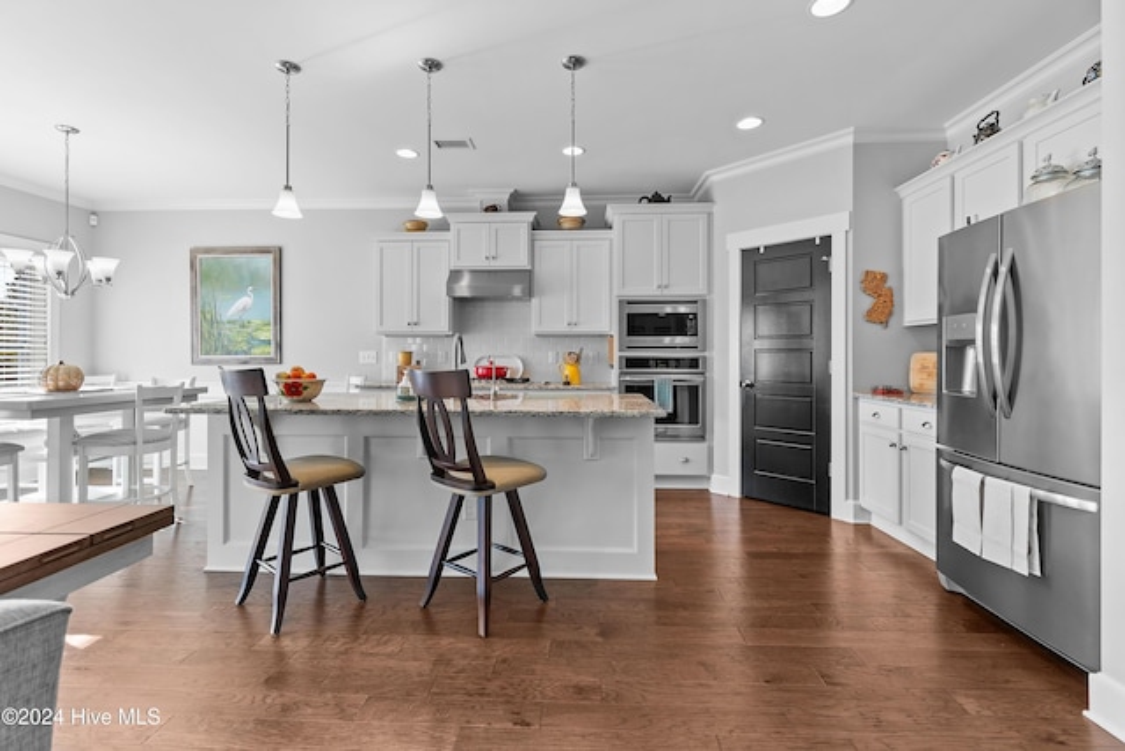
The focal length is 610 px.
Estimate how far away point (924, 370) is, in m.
3.920
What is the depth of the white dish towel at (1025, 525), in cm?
218.4
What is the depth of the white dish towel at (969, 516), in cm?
252.0
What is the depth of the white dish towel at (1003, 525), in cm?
232.2
